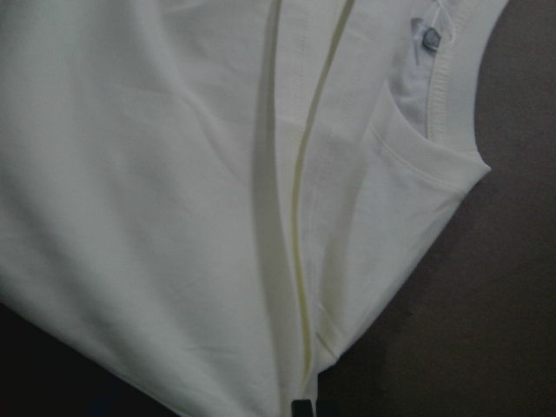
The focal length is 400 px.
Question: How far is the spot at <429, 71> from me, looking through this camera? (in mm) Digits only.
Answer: 249

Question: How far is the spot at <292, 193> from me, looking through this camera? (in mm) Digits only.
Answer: 225

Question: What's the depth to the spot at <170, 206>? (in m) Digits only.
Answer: 0.222

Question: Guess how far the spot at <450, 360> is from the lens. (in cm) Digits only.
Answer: 19.5

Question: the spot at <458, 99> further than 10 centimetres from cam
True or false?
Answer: True

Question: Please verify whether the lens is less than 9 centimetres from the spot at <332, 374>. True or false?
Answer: False

